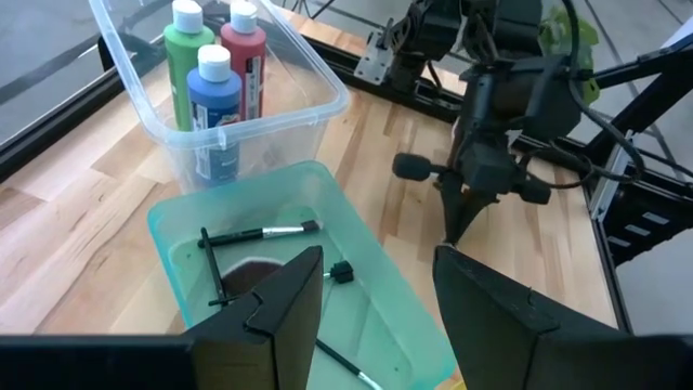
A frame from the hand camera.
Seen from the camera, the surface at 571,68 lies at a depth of 33 cm.
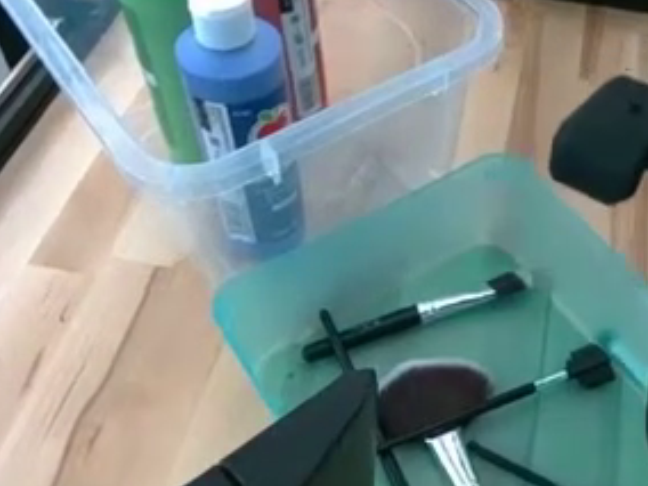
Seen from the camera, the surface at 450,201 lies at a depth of 42 cm.
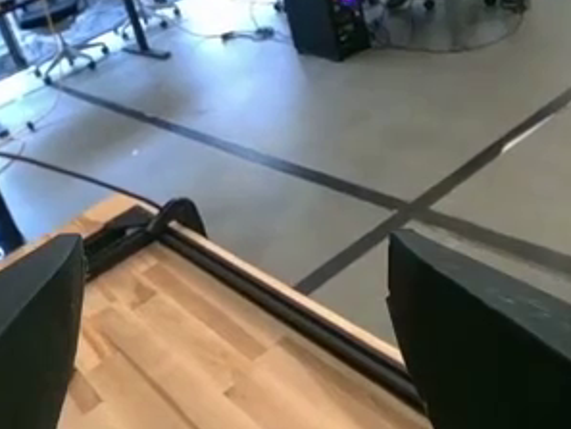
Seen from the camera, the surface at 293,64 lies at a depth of 384 cm.
